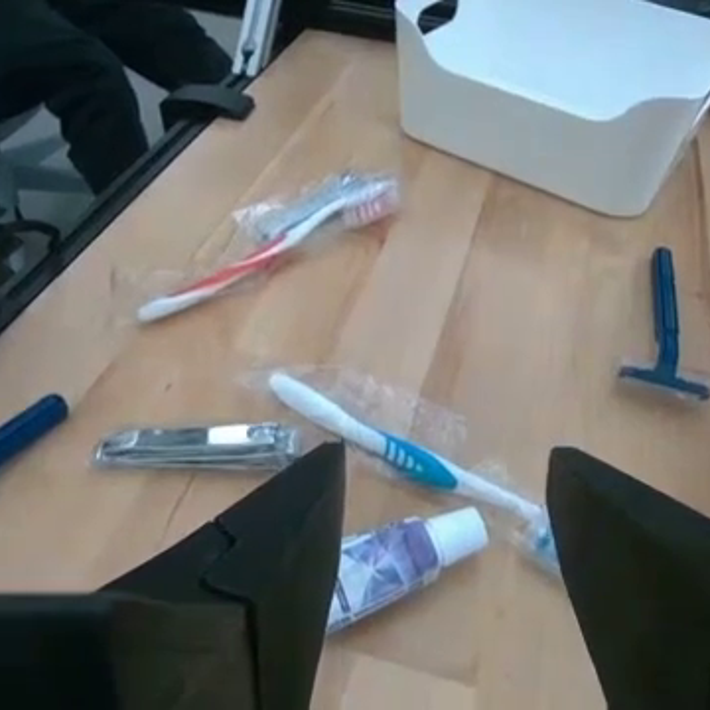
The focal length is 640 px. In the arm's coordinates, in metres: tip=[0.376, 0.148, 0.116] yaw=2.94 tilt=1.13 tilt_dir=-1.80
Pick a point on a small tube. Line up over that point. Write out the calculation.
Small tube: pixel (403, 559)
Where the gripper would land: (406, 702)
Offset right in the image: about -0.003 m
Offset up in the image: about 0.039 m
Image right, in the arm's axes = (cos(yaw), sin(yaw)) = (cos(2.94), sin(2.94)) = (-0.980, 0.200)
Image up, in the arm's axes = (-sin(yaw), cos(yaw)) = (-0.200, -0.980)
Move = offset right * image right + offset up * image up = -0.003 * (-0.980, 0.200) + 0.039 * (-0.200, -0.980) = (-0.005, -0.039) m
New position = tip + move = (0.376, 0.148) + (-0.005, -0.039) = (0.371, 0.109) m
Distance to move = sqrt((-0.005)^2 + (-0.039)^2) = 0.039 m
Lined up to begin with (within 0.02 m)? 0.039 >= 0.02, so no
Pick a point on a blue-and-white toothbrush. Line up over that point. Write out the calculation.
Blue-and-white toothbrush: pixel (387, 444)
Where the gripper would land: (406, 702)
Offset right in the image: about -0.008 m
Offset up in the image: about 0.093 m
Image right, in the arm's axes = (cos(yaw), sin(yaw)) = (cos(2.94), sin(2.94)) = (-0.980, 0.200)
Image up, in the arm's axes = (-sin(yaw), cos(yaw)) = (-0.200, -0.980)
Move = offset right * image right + offset up * image up = -0.008 * (-0.980, 0.200) + 0.093 * (-0.200, -0.980) = (-0.011, -0.093) m
New position = tip + move = (0.376, 0.148) + (-0.011, -0.093) = (0.365, 0.055) m
Distance to move = sqrt((-0.011)^2 + (-0.093)^2) = 0.094 m
Lined up to begin with (within 0.02 m)? 0.094 >= 0.02, so no
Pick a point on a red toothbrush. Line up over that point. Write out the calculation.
Red toothbrush: pixel (253, 261)
Where the gripper would land: (406, 702)
Offset right in the image: about -0.079 m
Offset up in the image: about 0.204 m
Image right, in the arm's axes = (cos(yaw), sin(yaw)) = (cos(2.94), sin(2.94)) = (-0.980, 0.200)
Image up, in the arm's axes = (-sin(yaw), cos(yaw)) = (-0.200, -0.980)
Move = offset right * image right + offset up * image up = -0.079 * (-0.980, 0.200) + 0.204 * (-0.200, -0.980) = (0.037, -0.216) m
New position = tip + move = (0.376, 0.148) + (0.037, -0.216) = (0.413, -0.068) m
Distance to move = sqrt(0.037^2 + (-0.216)^2) = 0.219 m
Lined up to begin with (within 0.02 m)? 0.219 >= 0.02, so no
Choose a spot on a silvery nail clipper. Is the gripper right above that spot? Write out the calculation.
Silvery nail clipper: pixel (200, 448)
Where the gripper would land: (406, 702)
Offset right in the image: about -0.081 m
Offset up in the image: about 0.088 m
Image right, in the arm's axes = (cos(yaw), sin(yaw)) = (cos(2.94), sin(2.94)) = (-0.980, 0.200)
Image up, in the arm's axes = (-sin(yaw), cos(yaw)) = (-0.200, -0.980)
Move = offset right * image right + offset up * image up = -0.081 * (-0.980, 0.200) + 0.088 * (-0.200, -0.980) = (0.062, -0.102) m
New position = tip + move = (0.376, 0.148) + (0.062, -0.102) = (0.438, 0.046) m
Distance to move = sqrt(0.062^2 + (-0.102)^2) = 0.119 m
Lined up (within 0.02 m)? 0.119 >= 0.02, so no
